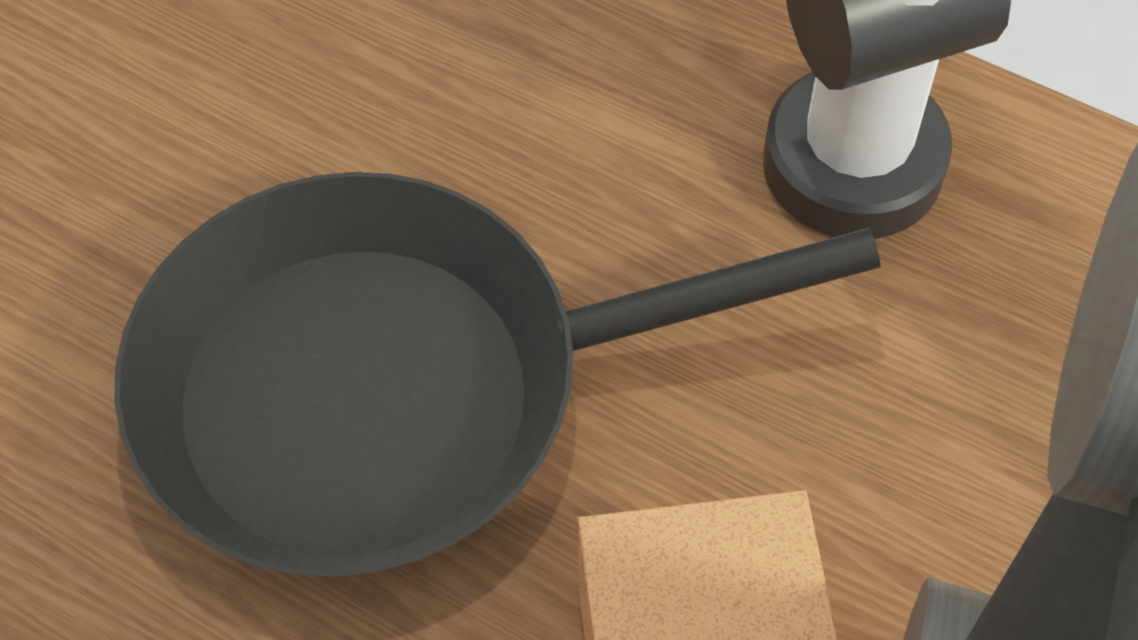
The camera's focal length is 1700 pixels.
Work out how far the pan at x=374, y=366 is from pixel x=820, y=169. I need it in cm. 27.4 cm
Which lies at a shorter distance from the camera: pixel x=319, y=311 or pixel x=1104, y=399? Pixel x=1104, y=399
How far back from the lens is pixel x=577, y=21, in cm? 105.9 cm
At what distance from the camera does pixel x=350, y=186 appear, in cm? 95.0 cm
